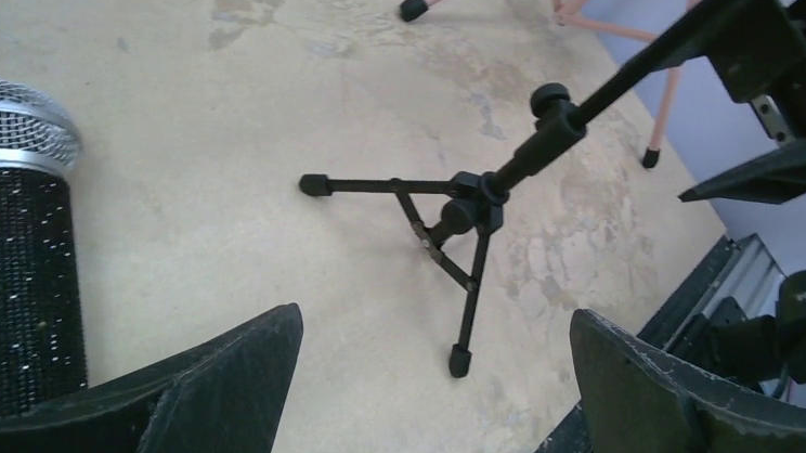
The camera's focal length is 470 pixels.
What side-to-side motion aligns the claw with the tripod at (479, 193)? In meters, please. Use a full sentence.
Measured left/right from the fingertips, the tripod at (479, 193) sits 0.020 meters to the right.
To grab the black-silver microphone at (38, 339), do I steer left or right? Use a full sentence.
Compared with the jaws, the black-silver microphone at (38, 339) is off to the left.
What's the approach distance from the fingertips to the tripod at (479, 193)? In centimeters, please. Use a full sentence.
The axial distance from the jaws to the tripod at (479, 193) is 12.7 centimeters.
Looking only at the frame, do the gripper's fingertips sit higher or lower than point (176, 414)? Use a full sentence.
In the frame, the gripper's fingertips appear higher than point (176, 414).
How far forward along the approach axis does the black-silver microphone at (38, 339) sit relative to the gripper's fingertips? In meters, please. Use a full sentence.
The forward offset of the black-silver microphone at (38, 339) from the gripper's fingertips along the approach axis is 0.013 meters.
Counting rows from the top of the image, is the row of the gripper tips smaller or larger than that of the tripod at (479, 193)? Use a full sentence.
The row number is larger for the gripper tips.
